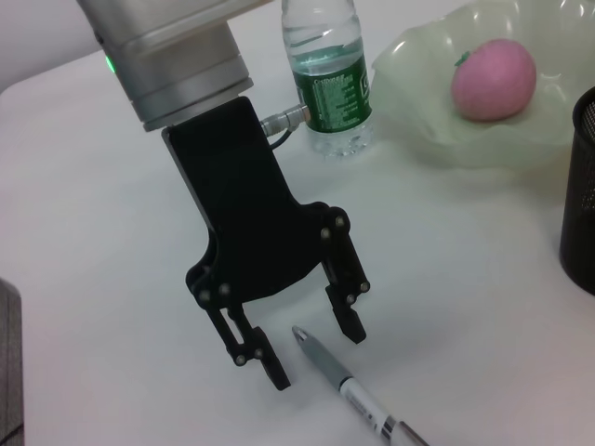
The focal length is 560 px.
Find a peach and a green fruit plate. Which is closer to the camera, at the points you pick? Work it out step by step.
Peach: at (493, 80), depth ≈ 43.8 cm
Green fruit plate: at (417, 103), depth ≈ 49.7 cm
Compare the depths: 43.8 < 49.7
Answer: peach
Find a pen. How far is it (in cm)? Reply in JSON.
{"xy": [344, 385], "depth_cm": 31.1}
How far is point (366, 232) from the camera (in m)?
0.411
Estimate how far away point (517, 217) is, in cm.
39.0
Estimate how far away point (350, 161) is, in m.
0.479
